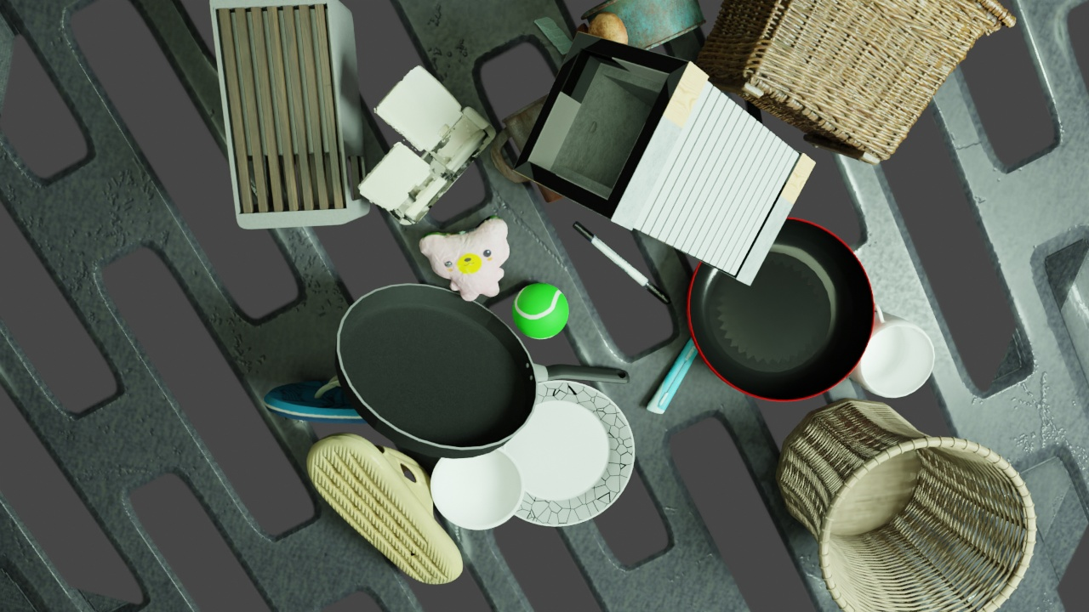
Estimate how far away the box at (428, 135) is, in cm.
81.5
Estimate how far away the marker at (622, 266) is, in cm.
92.5
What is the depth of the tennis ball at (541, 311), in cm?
90.4
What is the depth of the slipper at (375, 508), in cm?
94.0
